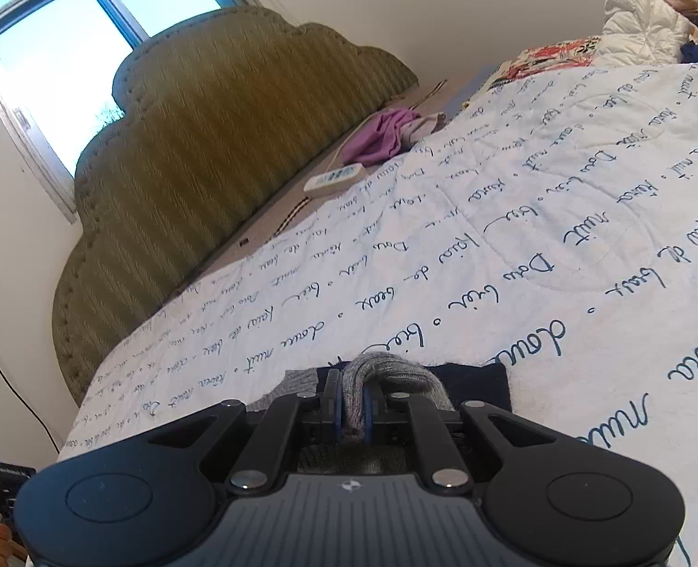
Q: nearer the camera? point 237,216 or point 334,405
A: point 334,405
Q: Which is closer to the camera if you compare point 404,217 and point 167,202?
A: point 404,217
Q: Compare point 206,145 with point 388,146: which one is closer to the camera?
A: point 388,146
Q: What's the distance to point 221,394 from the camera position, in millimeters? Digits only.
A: 305
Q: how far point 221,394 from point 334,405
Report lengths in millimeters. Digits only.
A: 249
